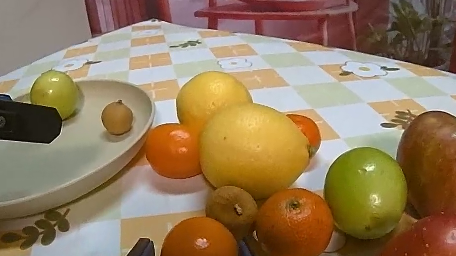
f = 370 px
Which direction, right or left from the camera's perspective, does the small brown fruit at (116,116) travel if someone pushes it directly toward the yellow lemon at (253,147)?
right
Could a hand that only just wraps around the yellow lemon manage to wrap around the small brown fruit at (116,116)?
yes
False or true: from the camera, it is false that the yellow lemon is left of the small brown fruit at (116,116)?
true
